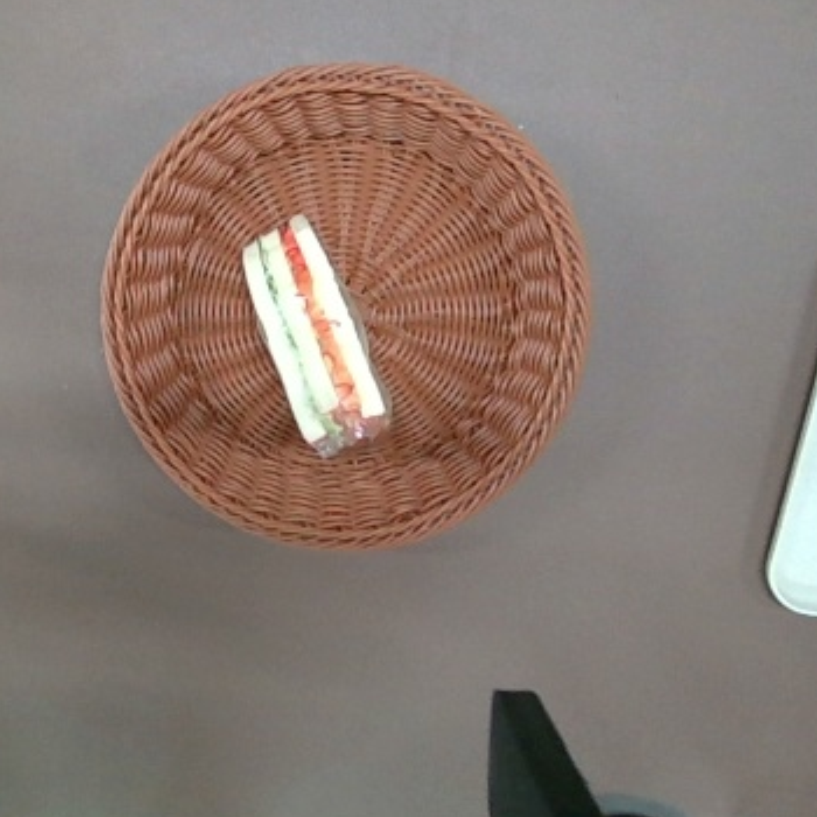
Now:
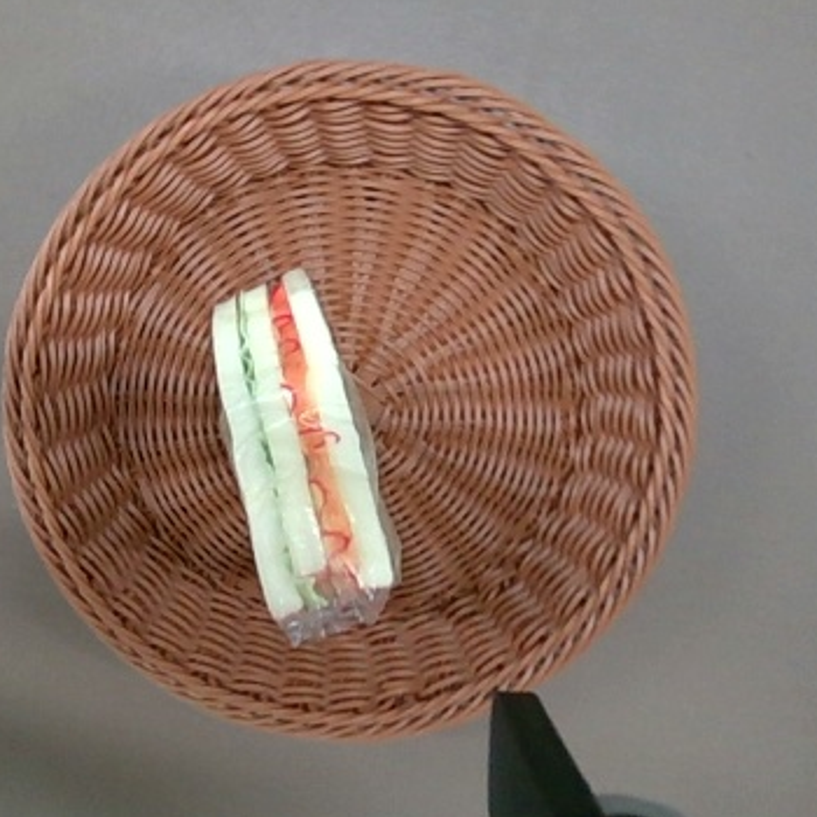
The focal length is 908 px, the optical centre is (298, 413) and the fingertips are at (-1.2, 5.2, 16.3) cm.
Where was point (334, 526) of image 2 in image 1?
[342, 380]
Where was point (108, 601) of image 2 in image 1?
[191, 466]
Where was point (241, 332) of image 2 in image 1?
[264, 263]
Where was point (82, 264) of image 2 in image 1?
[148, 228]
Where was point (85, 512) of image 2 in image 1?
[167, 406]
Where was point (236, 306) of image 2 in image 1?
[259, 246]
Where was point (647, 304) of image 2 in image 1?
[545, 211]
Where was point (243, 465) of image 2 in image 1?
[276, 349]
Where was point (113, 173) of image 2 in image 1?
[164, 161]
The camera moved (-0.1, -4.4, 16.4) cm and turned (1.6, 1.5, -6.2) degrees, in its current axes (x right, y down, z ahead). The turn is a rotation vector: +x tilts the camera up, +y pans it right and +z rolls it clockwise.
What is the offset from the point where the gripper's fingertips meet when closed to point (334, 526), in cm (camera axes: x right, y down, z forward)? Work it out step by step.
Match in image 1: (342, 380)
Lens distortion: small
Without the rotation = (342, 380) rotated by (-1.6, -1.5, 6.2) degrees = (320, 409)
Parallax in y = 409 - 526 = -117 px
Pixels from centre = 409 - 413 = -4 px
Depth = (focal length · move down - pixels from centre · move ahead) / parallax = (908 · (-4.4) - (-4) · 16.4) / (-117) = (-3995.2 - (-65.6)) / (-117) = -3929.6 / (-117) = 33.6 cm
Right of the camera = (x - centre x) · depth / focal length = (334 - 298) · 33.6 / 908 = 1.3 cm
Down from the camera = (y - centre y) · depth / focal length = (526 - 413) · 33.6 / 908 = 4.2 cm
From the fingertips = (right, down, depth) - fingertips = (1.3, 4.2, 33.6) - (-1.2, 5.2, 16.3) = (2.5, -1.0, 17.3) cm
Would closing now pinch that exact spot? no
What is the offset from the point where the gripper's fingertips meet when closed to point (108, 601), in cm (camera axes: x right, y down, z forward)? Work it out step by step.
Match in image 1: (191, 466)
Lens distortion: small
Without the rotation = (191, 466) rotated by (-1.6, -1.5, 6.2) degrees = (160, 478)
Parallax in y = 478 - 601 = -123 px
Pixels from centre = 478 - 413 = 65 px
Depth = (focal length · move down - pixels from centre · move ahead) / parallax = (908 · (-4.4) - 65 · 16.4) / (-123) = (-3995.2 - 1066) / (-123) = -5061.2 / (-123) = 41.1 cm
Right of the camera = (x - centre x) · depth / focal length = (108 - 298) · 41.1 / 908 = -8.6 cm
Down from the camera = (y - centre y) · depth / focal length = (601 - 413) · 41.1 / 908 = 8.5 cm
From the fingertips = (right, down, depth) - fingertips = (-8.6, 8.5, 41.1) - (-1.2, 5.2, 16.3) = (-7.4, 3.3, 24.8) cm
Would closing now pinch that exact spot? no
